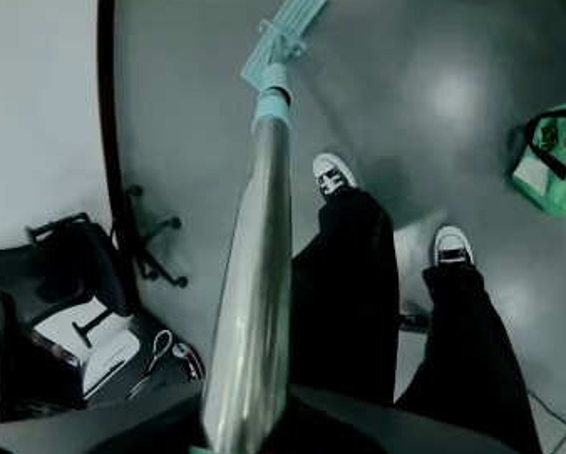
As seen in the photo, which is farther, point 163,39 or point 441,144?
point 163,39

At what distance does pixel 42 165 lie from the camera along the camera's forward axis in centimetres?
102.4

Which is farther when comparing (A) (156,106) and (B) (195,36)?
(A) (156,106)

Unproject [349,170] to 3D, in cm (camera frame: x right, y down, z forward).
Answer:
(20.7, -17.8, 78.6)

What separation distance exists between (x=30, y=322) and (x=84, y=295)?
38.3 centimetres

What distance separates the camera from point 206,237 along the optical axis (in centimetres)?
124.2

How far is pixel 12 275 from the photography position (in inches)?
36.62

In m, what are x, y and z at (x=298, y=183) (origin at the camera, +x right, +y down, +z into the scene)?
(0.057, -0.153, 0.890)

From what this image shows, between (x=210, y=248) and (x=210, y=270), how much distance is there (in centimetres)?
14.0

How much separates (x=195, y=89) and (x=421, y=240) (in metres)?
1.033

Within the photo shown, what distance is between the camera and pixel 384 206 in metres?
0.770

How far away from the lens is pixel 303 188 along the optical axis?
88.7 centimetres

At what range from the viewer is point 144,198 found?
1.423 meters

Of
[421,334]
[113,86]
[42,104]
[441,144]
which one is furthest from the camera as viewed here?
[113,86]

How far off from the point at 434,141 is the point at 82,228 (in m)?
1.437

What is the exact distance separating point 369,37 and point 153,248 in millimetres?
1621

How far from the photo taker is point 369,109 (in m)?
0.700

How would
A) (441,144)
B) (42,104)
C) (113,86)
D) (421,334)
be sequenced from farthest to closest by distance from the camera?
(113,86), (42,104), (421,334), (441,144)

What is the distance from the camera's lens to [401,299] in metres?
0.825

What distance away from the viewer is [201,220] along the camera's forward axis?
1.220 m

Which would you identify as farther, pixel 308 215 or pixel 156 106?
pixel 156 106

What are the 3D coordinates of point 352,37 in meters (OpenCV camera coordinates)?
(0.212, -0.544, 0.647)

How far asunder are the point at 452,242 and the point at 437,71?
45.7 cm
